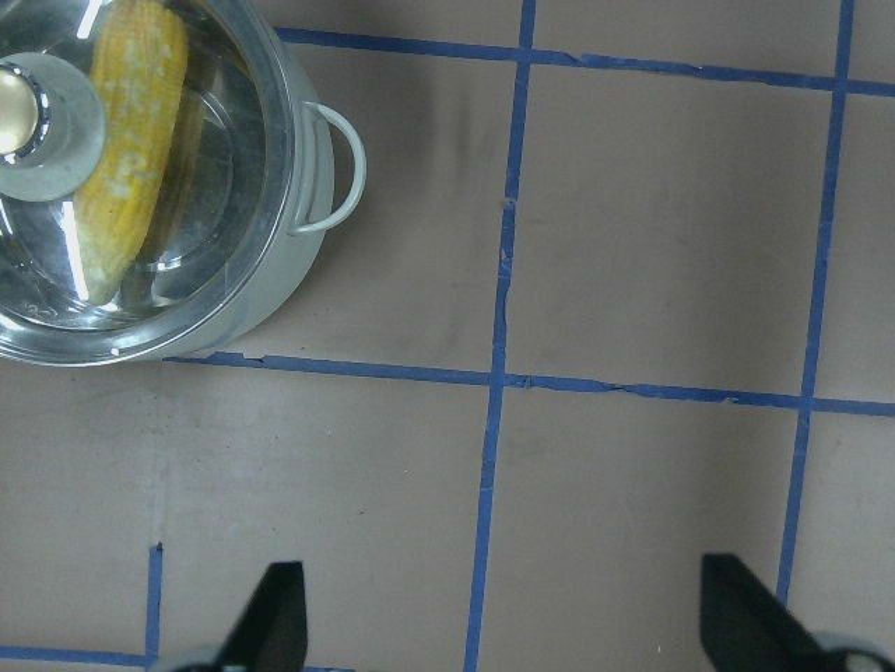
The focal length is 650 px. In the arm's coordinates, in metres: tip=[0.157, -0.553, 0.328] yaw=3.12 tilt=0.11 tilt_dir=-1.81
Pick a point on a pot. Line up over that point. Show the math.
Pot: at (301, 261)
Going straight down, the gripper lands at: (458, 412)
Offset right in the picture ≈ -0.098 m
Offset up in the picture ≈ 0.107 m
Picture right, in the arm's axes = (cos(yaw), sin(yaw)) = (cos(3.12), sin(3.12)) = (-1.000, 0.022)
Picture up, in the arm's axes = (-sin(yaw), cos(yaw)) = (-0.022, -1.000)
Move = offset right · picture right + offset up · picture up = -0.098 · (-1.000, 0.022) + 0.107 · (-0.022, -1.000) = (0.096, -0.109) m
Goal = tip + move = (0.157, -0.553) + (0.096, -0.109) = (0.253, -0.662) m
Distance to move = √(0.096² + (-0.109)²) = 0.145 m
Lined up to begin with (within 0.02 m)? 0.145 ≥ 0.02, so no
